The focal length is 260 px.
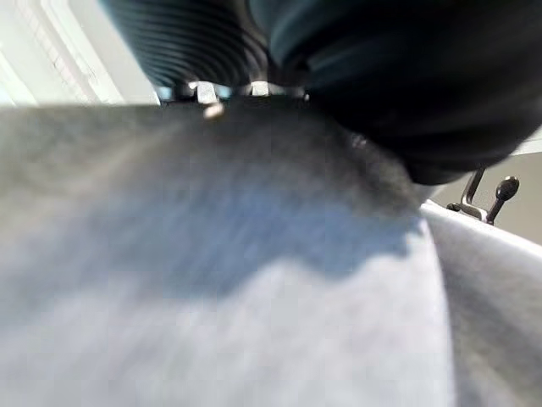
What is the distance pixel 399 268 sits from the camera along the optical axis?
0.059 m

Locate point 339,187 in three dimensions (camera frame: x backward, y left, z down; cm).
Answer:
(-6.6, -1.6, -0.8)

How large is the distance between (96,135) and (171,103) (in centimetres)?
2.2

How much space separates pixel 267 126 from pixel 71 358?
6.1cm

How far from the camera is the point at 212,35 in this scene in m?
0.060

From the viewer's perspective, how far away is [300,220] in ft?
0.197

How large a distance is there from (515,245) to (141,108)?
9.7cm

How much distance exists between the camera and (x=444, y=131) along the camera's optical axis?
5.5cm

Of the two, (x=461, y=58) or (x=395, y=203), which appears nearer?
(x=461, y=58)

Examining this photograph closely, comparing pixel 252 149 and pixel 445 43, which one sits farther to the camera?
pixel 252 149

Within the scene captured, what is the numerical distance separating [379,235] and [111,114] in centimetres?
6.9

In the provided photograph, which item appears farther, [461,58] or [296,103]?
[296,103]

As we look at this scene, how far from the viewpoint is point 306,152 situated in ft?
0.222

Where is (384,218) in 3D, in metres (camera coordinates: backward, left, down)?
(-0.064, -0.026, 0.000)

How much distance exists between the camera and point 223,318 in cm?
5.0

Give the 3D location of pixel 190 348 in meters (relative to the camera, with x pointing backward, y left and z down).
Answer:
(-0.049, 0.016, 0.024)

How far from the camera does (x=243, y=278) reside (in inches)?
2.09

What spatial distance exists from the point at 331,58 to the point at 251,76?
1.12 inches

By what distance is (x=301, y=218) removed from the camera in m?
0.060

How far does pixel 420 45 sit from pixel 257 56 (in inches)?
1.50

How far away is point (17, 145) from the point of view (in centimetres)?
5.5
